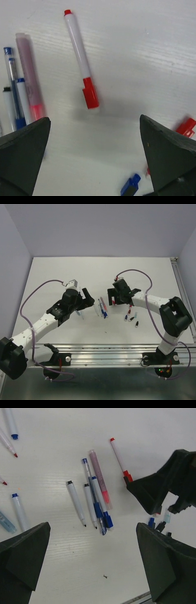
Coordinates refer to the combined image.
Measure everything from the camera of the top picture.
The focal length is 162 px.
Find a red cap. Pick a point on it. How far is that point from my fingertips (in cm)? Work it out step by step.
Where the fingertips would meet: at (94, 120), depth ~ 14.9 cm
Red cap: at (90, 93), depth ~ 17.6 cm
Ahead = object depth - fingertip depth = 17.6 - 14.9 = 2.7 cm
Right of the fingertips ~ -0.5 cm
Down from the fingertips ~ -2.5 cm
Distance = sqrt(ahead**2 + right**2 + down**2) = sqrt(2.7**2 + (-0.5)**2 + (-2.5)**2) = 3.7 cm
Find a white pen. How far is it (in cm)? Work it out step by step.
Pixel: (77, 47)
Edge pixels: (67, 10), (94, 108)
Apparent span = sqrt((94 - 67)**2 + (108 - 10)**2) = 102 px
Actual span ~ 10.7 cm
Depth = focal length * actual span / apparent span = 162 * 10.7 / 102 = 17.0 cm
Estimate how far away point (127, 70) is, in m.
0.176
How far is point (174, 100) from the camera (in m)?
0.178
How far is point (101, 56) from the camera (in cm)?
17.5
